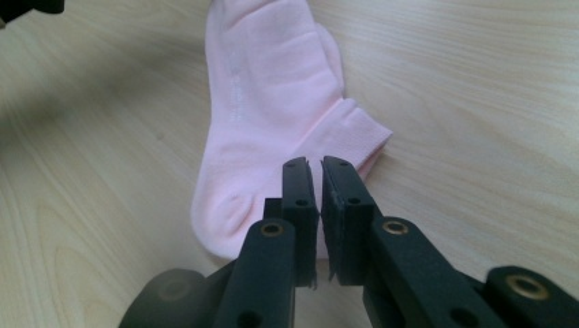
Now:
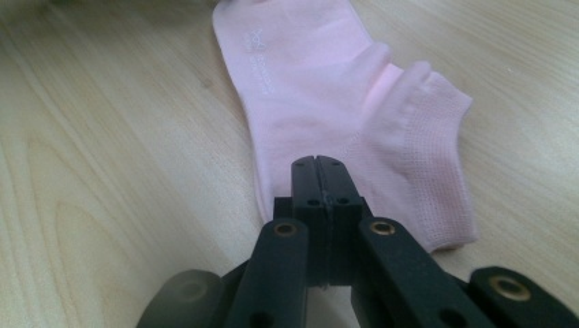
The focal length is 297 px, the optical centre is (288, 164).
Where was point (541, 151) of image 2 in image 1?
[425, 128]
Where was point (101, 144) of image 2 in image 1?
[85, 199]
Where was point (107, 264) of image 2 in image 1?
[88, 284]
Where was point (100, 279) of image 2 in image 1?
[83, 296]
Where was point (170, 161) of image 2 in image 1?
[132, 201]
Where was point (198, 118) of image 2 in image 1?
[153, 164]
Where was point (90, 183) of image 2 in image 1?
[78, 229]
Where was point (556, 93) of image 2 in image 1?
[441, 76]
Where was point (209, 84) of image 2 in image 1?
[162, 136]
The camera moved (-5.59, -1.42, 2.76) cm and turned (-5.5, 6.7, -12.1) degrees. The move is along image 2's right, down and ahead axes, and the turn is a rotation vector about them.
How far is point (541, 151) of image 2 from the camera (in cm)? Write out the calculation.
Same point in image 1: (425, 128)
Lens distortion: small
Corrected for the turn = (425, 128) rotated by (5.5, -6.7, 12.1) degrees = (394, 126)
Shift in x = 394 - 541 = -147 px
Pixels from centre = 394 - 288 = 106 px
Depth = (focal length * move right - pixels from centre * move ahead) / shift = (297 * (-5.59) - 106 * 2.76) / (-147) = (-1660.23 - 292.56) / (-147) = -1952.79 / (-147) = 13.3 cm
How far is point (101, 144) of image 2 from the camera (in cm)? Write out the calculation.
Same point in image 1: (85, 199)
Lens distortion: small
Corrected for the turn = (85, 199) rotated by (5.5, -6.7, 12.1) degrees = (29, 121)
Shift in x = 29 - 101 = -72 px
Pixels from centre = 29 - 288 = -259 px
Depth = (focal length * move right - pixels from centre * move ahead) / shift = (297 * (-5.59) - (-259) * 2.76) / (-72) = (-1660.23 - (-714.84)) / (-72) = -945.39 / (-72) = 13.1 cm
